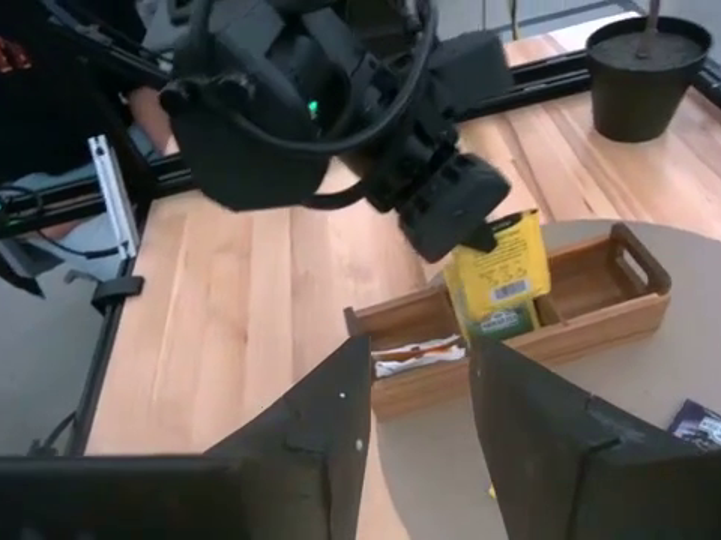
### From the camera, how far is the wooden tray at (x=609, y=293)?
Around 41.4 cm.

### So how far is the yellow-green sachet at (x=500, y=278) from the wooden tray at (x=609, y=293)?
Around 12.6 cm.

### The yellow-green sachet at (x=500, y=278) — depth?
Around 35.8 cm.

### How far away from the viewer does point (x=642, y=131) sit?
Around 53.1 cm.

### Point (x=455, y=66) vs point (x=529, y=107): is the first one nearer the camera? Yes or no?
Yes.

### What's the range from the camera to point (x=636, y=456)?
Around 5.5 cm.

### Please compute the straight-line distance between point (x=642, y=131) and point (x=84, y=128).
Around 65.2 cm.

